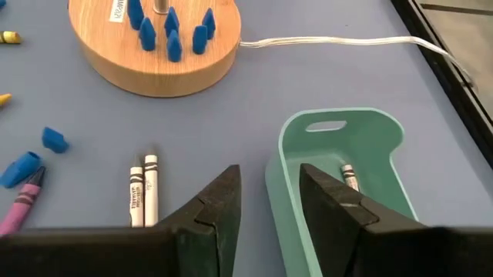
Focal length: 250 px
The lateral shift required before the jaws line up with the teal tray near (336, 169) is 7 cm to the right.
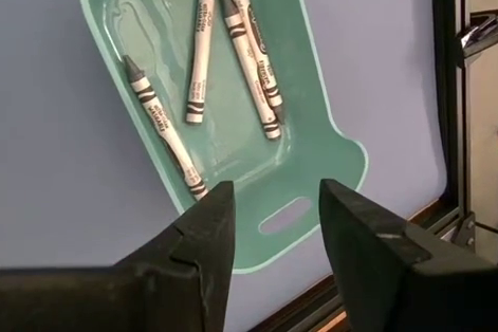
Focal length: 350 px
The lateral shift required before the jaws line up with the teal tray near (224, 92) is 2 cm to the left.
